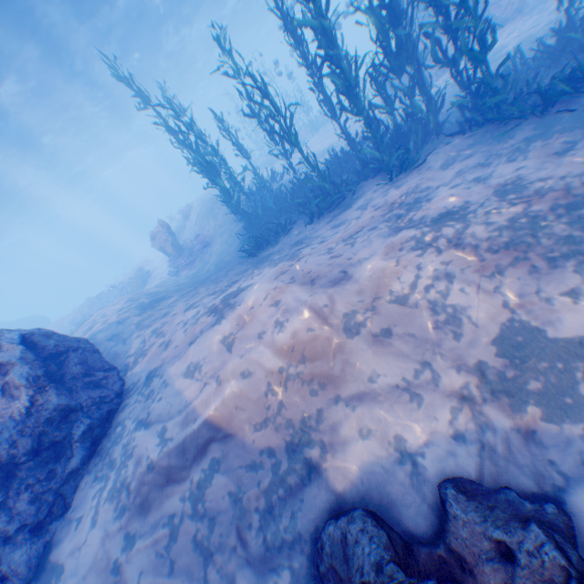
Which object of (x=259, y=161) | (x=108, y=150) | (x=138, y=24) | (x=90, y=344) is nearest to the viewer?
(x=90, y=344)

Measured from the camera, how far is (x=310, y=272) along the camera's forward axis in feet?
18.1

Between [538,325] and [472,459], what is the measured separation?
5.77ft

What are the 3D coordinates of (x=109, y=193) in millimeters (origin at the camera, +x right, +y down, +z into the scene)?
(-40805, -21878, 65125)

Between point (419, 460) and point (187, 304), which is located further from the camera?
point (187, 304)

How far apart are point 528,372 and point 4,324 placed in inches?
1735

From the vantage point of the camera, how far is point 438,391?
3.62m

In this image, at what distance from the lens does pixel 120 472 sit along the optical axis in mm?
4645

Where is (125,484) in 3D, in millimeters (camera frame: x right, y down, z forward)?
(-2560, 2966, 4488)

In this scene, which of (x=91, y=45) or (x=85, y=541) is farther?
(x=91, y=45)

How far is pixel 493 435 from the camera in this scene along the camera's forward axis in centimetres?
321

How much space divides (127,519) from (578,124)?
9.90m

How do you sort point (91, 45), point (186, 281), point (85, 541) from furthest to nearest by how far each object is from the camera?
point (91, 45)
point (186, 281)
point (85, 541)

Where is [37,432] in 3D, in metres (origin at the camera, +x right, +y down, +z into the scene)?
(-4.48, 2.47, 5.15)

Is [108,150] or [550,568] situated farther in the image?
[108,150]

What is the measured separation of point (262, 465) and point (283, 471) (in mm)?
305

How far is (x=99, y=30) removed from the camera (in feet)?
56.6

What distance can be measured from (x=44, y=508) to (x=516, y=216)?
8846 millimetres

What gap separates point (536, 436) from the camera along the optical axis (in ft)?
9.97

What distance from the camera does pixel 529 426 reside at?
3100 millimetres

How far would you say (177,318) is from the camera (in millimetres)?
7922

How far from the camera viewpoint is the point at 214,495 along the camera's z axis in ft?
13.0

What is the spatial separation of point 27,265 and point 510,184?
93.3 meters
